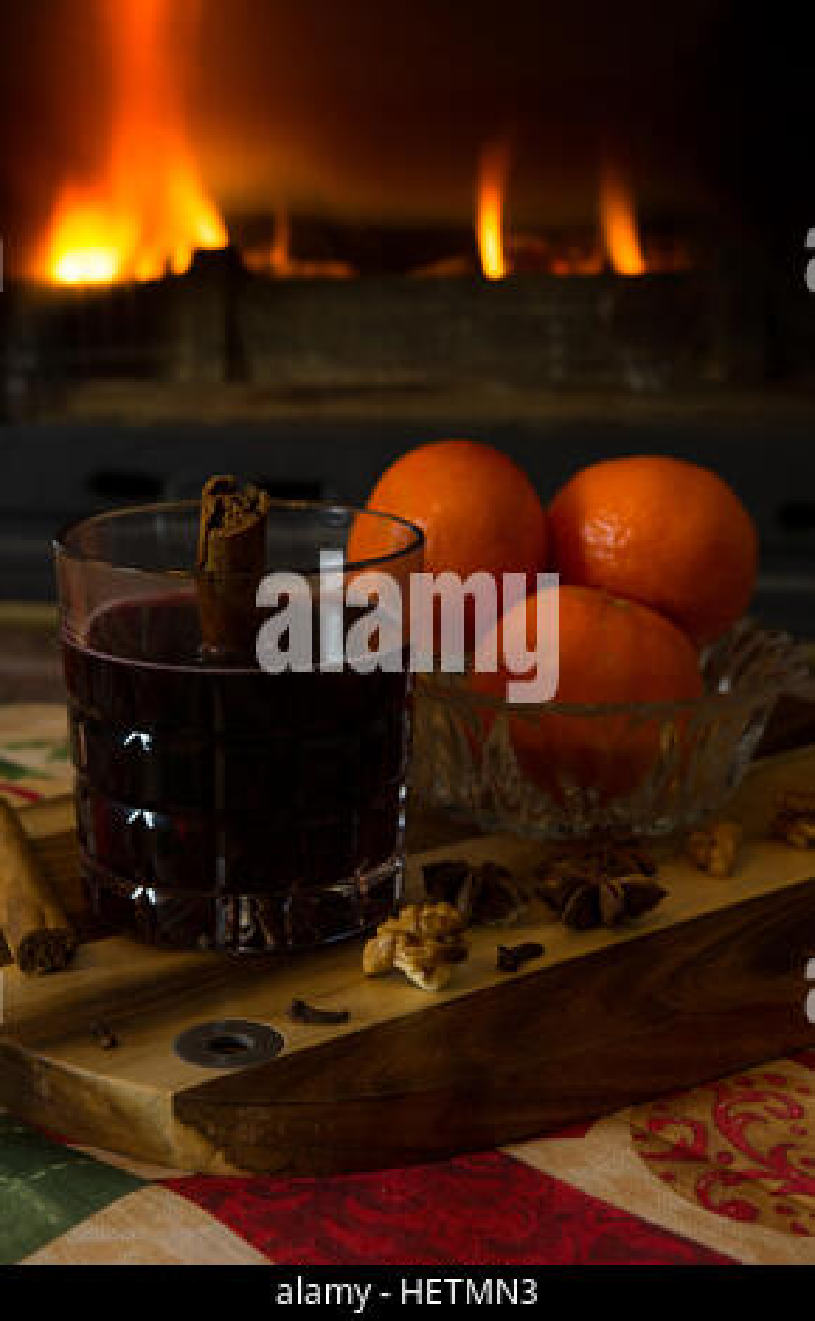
need distance the nut fragment at column 417, row 945 to the orange at column 597, row 678
A rough figure will do. Answer: 11 cm
need distance the star anise at column 600, row 886 to the cinnamon stick at column 231, row 566
A rough figure will do. Answer: 11 cm
need distance point column 335, row 678 to the glass of mulled wine at column 231, row 734
A rough figure will do. Answer: 3 cm
